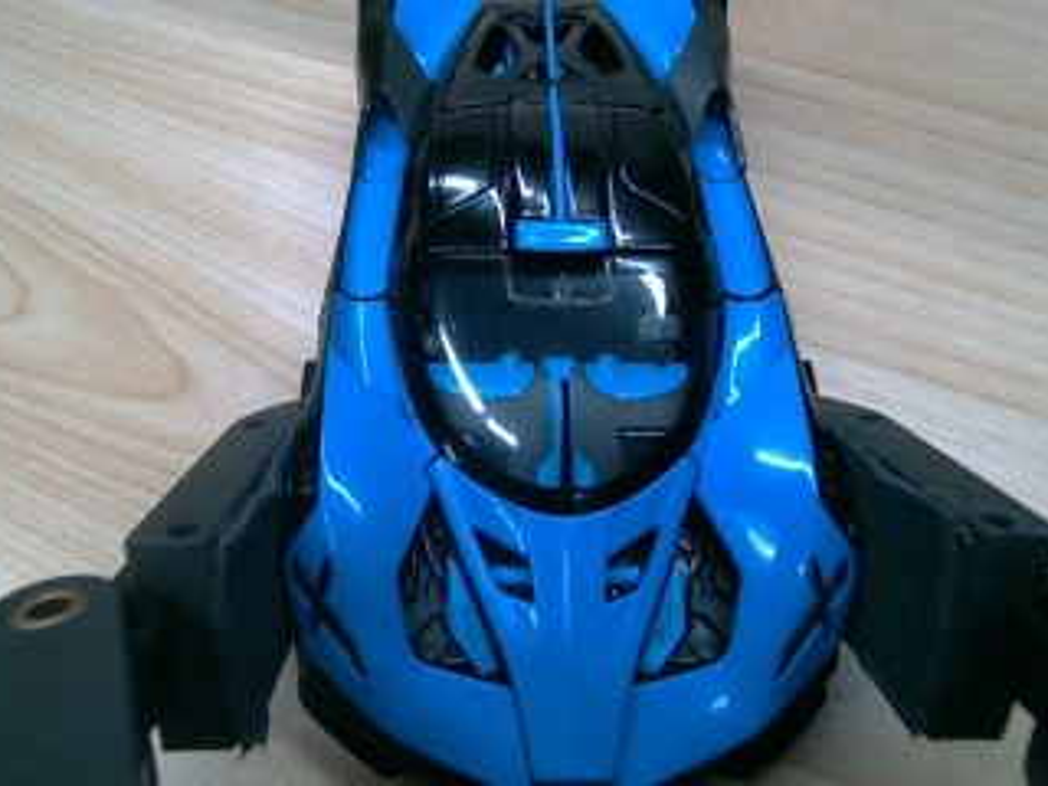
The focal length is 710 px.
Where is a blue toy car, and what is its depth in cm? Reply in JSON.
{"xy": [568, 561], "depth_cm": 7.0}
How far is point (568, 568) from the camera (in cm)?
7.0
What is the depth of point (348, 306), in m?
0.084
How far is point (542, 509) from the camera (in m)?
0.073
